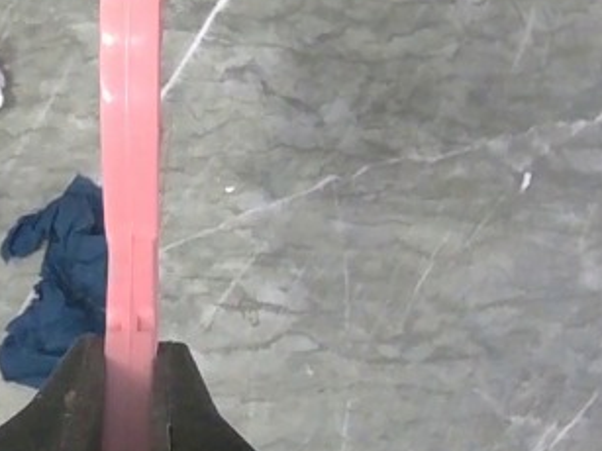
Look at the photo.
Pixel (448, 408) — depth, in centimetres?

39.4 cm

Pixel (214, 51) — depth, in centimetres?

37.9 cm

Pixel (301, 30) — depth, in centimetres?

38.2 cm

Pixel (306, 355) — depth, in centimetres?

38.8 cm

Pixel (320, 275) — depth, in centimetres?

38.7 cm

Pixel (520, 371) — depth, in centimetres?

39.6 cm

